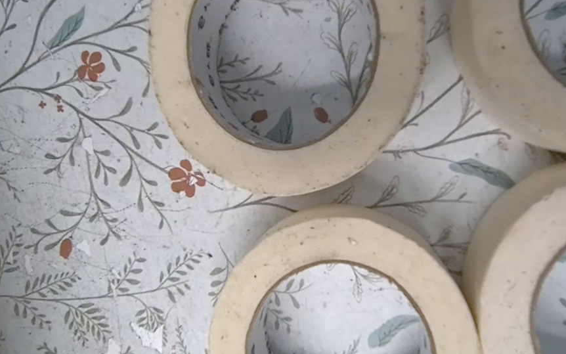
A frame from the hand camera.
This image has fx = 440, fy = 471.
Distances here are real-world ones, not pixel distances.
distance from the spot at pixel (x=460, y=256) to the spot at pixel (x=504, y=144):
2.1 inches
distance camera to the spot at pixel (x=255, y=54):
8.8 inches
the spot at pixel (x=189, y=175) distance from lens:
9.2 inches
